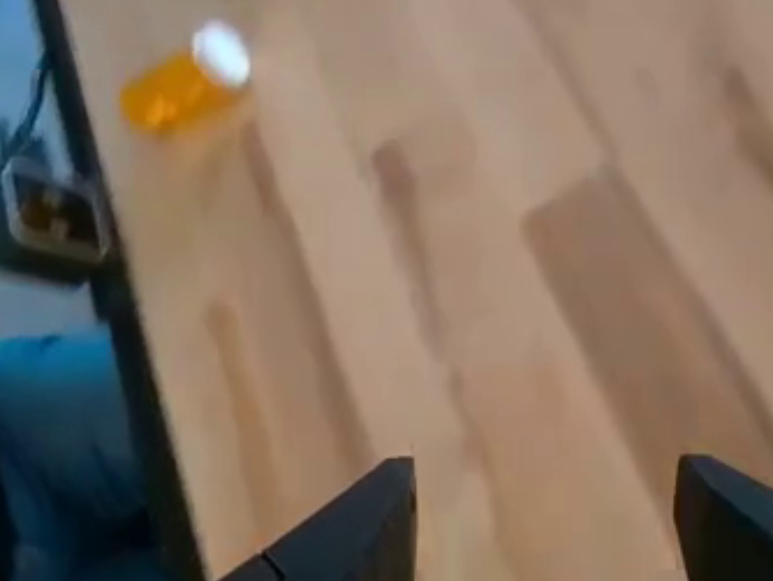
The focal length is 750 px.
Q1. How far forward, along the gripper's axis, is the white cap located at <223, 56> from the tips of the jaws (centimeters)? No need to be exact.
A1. ~26 cm

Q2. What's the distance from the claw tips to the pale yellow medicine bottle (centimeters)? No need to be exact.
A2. ~31 cm

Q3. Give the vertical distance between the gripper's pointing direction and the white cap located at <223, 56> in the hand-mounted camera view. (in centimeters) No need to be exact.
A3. 6 cm up

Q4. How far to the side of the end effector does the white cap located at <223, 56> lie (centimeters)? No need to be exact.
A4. 13 cm left

